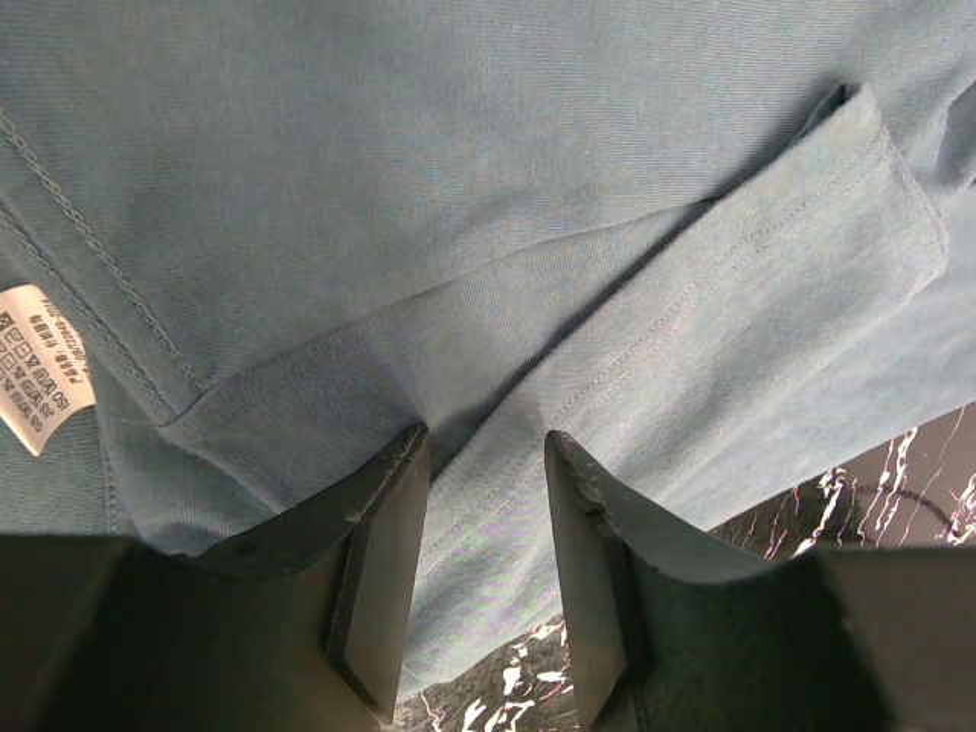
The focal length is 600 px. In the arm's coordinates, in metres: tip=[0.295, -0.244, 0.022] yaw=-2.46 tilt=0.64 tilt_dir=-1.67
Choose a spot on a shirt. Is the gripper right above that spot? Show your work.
Shirt: at (458, 183)
Where the gripper would land: (462, 427)
Offset right in the picture ~ -0.004 m
Offset up in the picture ~ 0.064 m
Picture right, in the arm's axes = (cos(yaw), sin(yaw)) = (cos(-2.46), sin(-2.46)) = (-0.777, -0.630)
Picture up, in the arm's axes = (-sin(yaw), cos(yaw)) = (0.630, -0.777)
Move = offset right * picture right + offset up * picture up = -0.004 * (-0.777, -0.630) + 0.064 * (0.630, -0.777) = (0.043, -0.047) m
Goal = tip + move = (0.295, -0.244) + (0.043, -0.047) = (0.338, -0.291) m
Length of the move = sqrt(0.043**2 + (-0.047)**2) = 0.064 m
Lined up (within 0.02 m)? 0.064 >= 0.02, so no
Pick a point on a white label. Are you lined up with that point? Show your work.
White label: at (43, 363)
Where the gripper would land: (462, 427)
Offset right in the picture ~ -0.086 m
Offset up in the picture ~ 0.034 m
Picture right, in the arm's axes = (cos(yaw), sin(yaw)) = (cos(-2.46), sin(-2.46)) = (-0.777, -0.630)
Picture up, in the arm's axes = (-sin(yaw), cos(yaw)) = (0.630, -0.777)
Move = offset right * picture right + offset up * picture up = -0.086 * (-0.777, -0.630) + 0.034 * (0.630, -0.777) = (0.088, 0.028) m
Goal = tip + move = (0.295, -0.244) + (0.088, 0.028) = (0.383, -0.216) m
Length of the move = sqrt(0.088**2 + 0.028**2) = 0.092 m
Lined up (within 0.02 m)? 0.092 >= 0.02, so no
